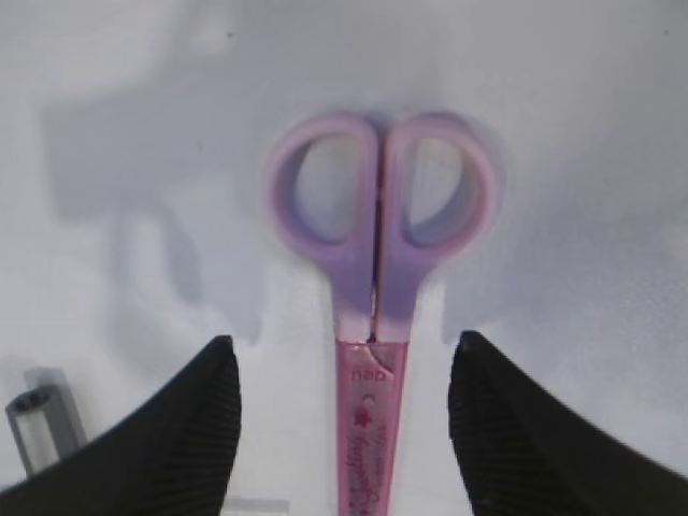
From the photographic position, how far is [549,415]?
0.273 feet

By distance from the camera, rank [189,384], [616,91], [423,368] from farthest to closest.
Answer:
[423,368] → [616,91] → [189,384]

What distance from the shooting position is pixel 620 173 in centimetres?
12.0

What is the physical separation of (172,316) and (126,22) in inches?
2.74

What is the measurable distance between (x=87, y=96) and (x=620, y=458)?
0.120 m

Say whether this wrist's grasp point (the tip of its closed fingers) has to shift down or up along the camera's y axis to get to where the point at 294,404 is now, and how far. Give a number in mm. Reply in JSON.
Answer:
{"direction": "down", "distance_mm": 20}

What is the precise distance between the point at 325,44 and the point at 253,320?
0.069m

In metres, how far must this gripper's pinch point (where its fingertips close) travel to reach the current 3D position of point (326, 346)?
0.017

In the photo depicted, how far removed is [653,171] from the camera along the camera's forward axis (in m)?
0.120

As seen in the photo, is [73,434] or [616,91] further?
[73,434]

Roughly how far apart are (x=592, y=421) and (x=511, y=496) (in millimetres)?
73

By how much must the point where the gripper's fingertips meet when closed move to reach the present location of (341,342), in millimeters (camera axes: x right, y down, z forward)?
(0, 0, 10)

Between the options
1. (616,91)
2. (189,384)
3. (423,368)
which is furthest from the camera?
(423,368)

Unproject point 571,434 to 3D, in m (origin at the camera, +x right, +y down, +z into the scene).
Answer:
(0.033, 0.029, 0.078)

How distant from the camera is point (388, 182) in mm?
120

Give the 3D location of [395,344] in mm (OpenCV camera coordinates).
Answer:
(12, 27, 132)

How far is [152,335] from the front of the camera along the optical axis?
137 millimetres

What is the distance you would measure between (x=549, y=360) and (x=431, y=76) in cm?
7.9

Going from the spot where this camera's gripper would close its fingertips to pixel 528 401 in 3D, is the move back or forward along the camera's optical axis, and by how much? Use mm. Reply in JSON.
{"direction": "back", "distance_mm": 34}

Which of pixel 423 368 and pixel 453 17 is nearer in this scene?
pixel 453 17

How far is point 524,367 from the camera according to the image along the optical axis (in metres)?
0.138

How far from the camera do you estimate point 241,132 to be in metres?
0.119

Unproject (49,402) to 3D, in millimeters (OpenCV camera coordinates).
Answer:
(-76, 42, 137)

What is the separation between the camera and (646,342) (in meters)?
0.135

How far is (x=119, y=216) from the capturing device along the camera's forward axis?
4.96 inches

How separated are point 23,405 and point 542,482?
127 mm

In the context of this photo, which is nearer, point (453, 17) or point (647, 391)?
point (453, 17)
